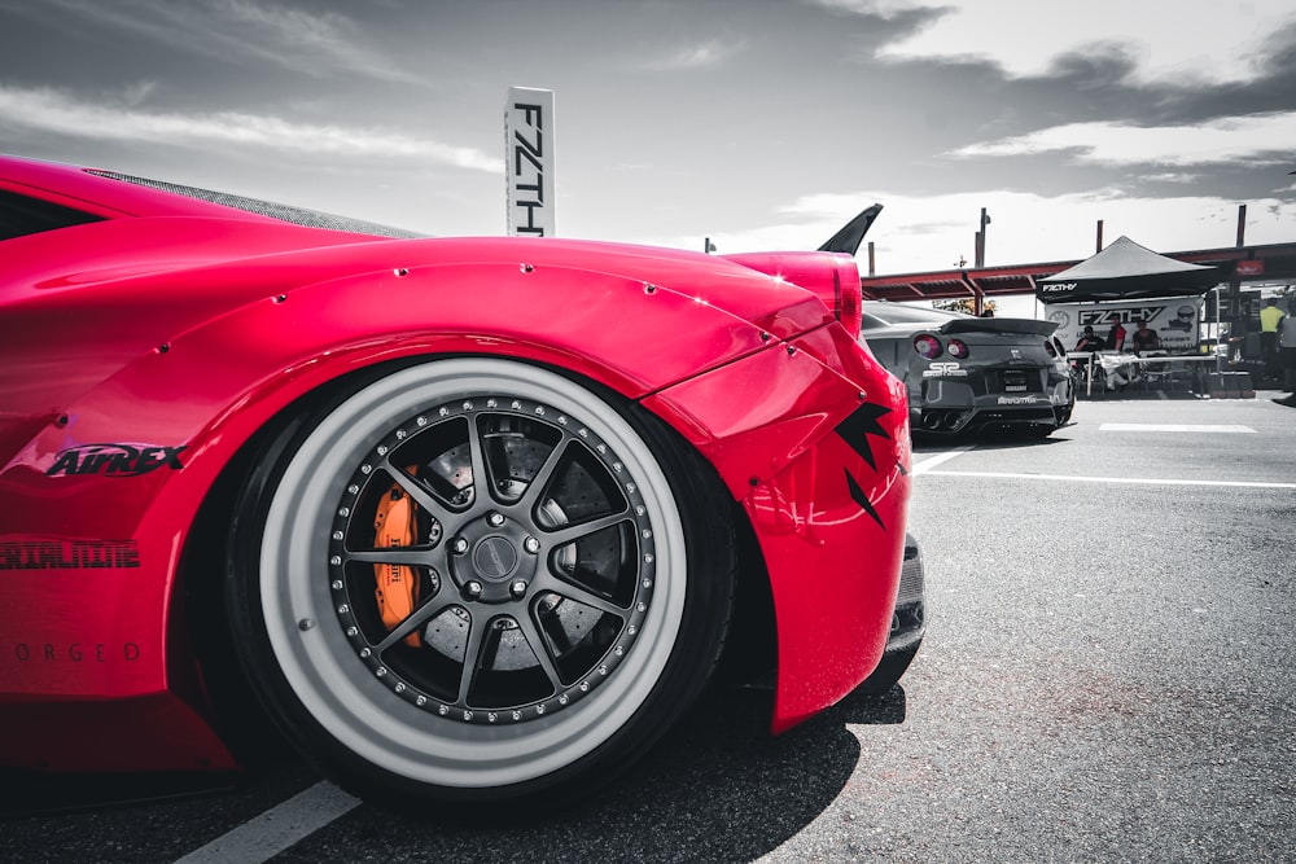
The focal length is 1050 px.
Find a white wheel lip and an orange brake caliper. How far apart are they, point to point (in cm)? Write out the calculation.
White wheel lip: pixel (333, 654), depth ≈ 134.3 cm
Orange brake caliper: pixel (395, 574), depth ≈ 143.5 cm
Difference across the image ≈ 10.7 cm
Depth difference = 143.5 − 134.3 = 9.2 cm
Distance = √(difference across the image² + depth difference²) = √(10.7² + 9.2²) = 14.1 cm
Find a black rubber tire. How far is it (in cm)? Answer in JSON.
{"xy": [502, 517], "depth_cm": 141.2}
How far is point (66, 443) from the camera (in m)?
1.261
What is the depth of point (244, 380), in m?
1.278
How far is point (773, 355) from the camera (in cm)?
134.0
